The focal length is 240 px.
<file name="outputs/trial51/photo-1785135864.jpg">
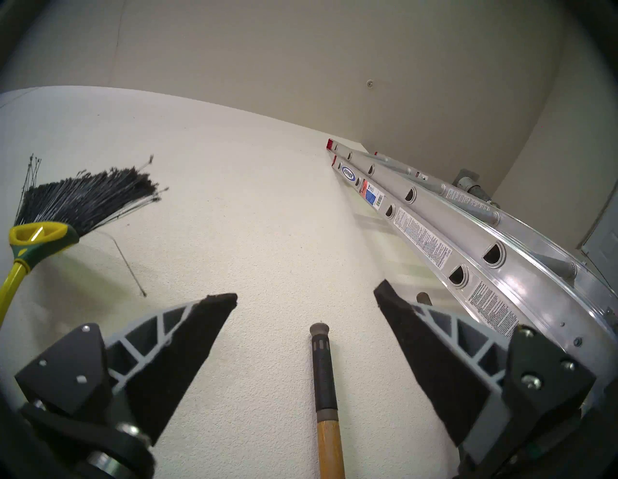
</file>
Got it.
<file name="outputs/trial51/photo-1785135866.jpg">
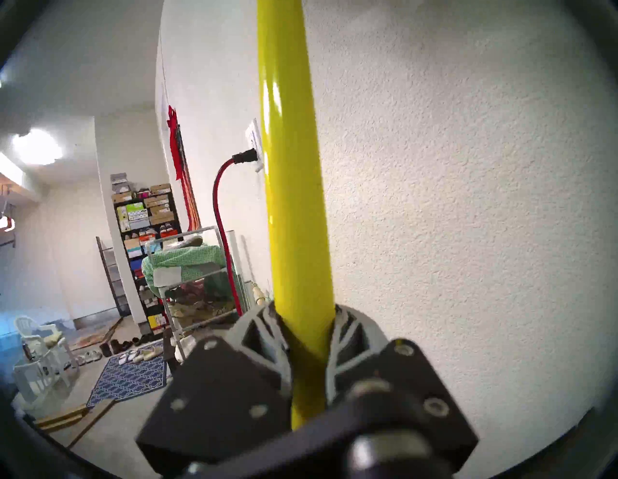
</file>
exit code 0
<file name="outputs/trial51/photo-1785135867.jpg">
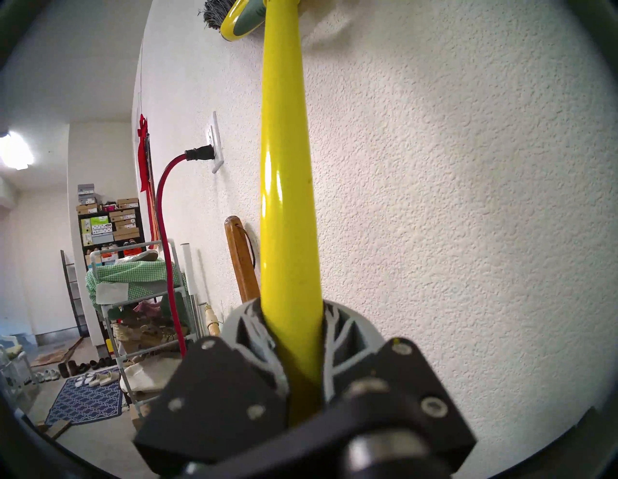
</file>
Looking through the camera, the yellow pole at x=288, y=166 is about 10.4 centimeters away.
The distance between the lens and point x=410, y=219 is 18.8 centimeters.
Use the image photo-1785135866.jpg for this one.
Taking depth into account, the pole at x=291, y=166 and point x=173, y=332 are 97.5 centimeters apart.
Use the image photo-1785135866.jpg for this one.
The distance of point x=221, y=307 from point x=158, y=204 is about 261.0 centimeters.
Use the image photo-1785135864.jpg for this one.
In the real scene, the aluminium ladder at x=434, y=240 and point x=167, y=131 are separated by 130.1 centimeters, point to point.
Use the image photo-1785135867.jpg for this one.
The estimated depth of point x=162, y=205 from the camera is 115.3 centimeters.
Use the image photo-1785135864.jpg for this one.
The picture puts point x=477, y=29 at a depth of 144.1 centimeters.
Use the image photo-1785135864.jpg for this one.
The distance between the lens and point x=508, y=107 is 186.1 centimeters.
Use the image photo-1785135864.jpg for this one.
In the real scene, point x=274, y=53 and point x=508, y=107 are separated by 220.8 centimeters, point to point.
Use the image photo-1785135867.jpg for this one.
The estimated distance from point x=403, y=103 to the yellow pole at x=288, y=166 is 13.3 centimeters.
